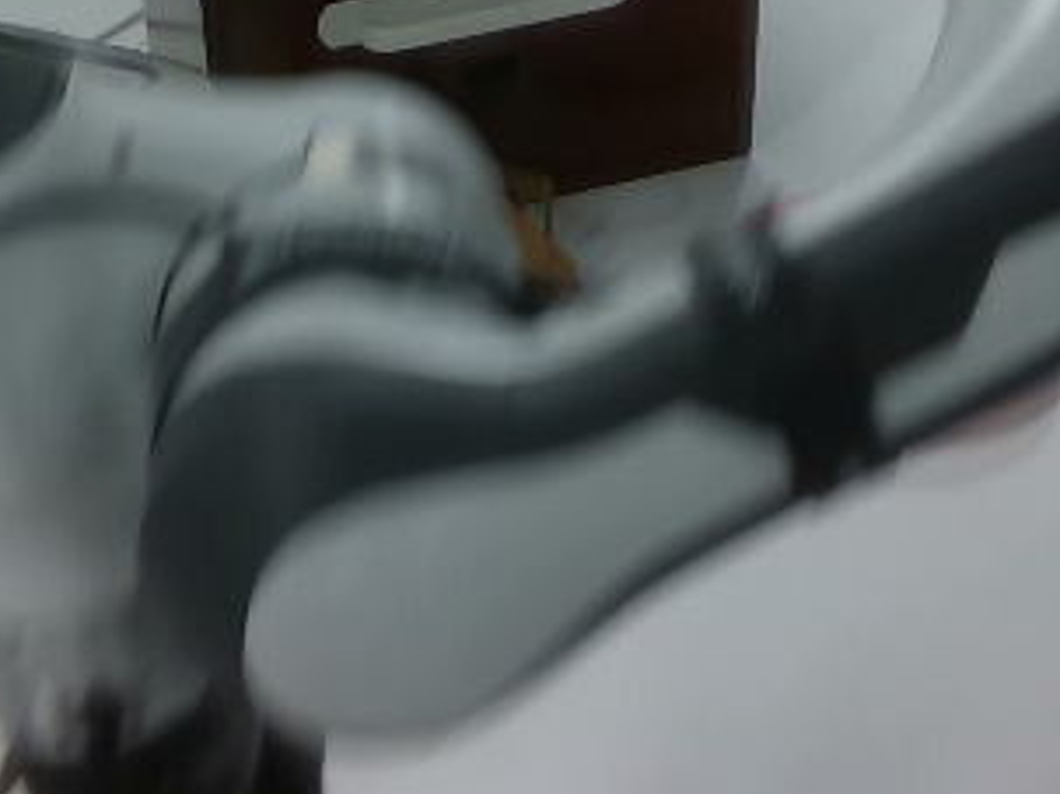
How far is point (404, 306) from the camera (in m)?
0.474
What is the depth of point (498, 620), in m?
0.451
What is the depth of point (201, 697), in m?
0.600
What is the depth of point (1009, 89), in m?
0.449
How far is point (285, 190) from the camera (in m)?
0.519
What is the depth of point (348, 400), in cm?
44.4
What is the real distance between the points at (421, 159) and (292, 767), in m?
0.258
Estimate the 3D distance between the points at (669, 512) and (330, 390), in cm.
7.7
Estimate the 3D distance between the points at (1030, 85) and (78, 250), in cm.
21.9
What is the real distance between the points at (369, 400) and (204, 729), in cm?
19.9
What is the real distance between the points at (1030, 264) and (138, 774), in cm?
29.2
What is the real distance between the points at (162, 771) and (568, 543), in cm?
19.9
